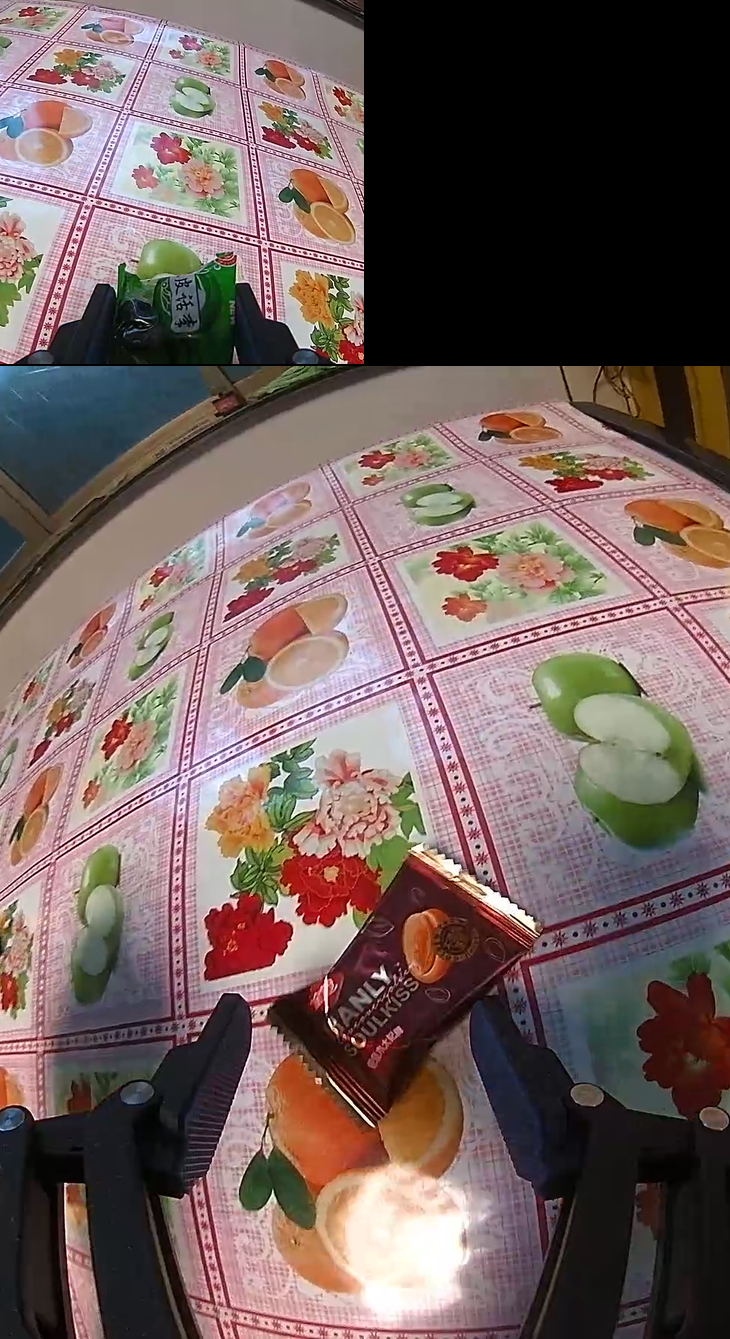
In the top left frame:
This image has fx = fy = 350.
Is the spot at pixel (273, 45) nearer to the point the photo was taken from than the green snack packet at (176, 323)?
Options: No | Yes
No
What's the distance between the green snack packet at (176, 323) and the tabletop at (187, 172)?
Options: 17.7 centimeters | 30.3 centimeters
17.7 centimeters
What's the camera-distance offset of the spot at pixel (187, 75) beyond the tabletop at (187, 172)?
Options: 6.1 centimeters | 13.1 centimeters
13.1 centimeters
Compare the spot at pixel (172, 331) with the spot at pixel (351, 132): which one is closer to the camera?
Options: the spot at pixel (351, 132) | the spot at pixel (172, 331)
the spot at pixel (172, 331)
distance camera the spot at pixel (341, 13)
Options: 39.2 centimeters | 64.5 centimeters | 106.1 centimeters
106.1 centimeters
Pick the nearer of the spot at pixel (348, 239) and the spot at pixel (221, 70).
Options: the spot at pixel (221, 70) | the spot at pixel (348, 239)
the spot at pixel (348, 239)
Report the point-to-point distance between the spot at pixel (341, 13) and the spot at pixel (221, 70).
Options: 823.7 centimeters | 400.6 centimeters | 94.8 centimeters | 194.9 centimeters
94.8 centimeters
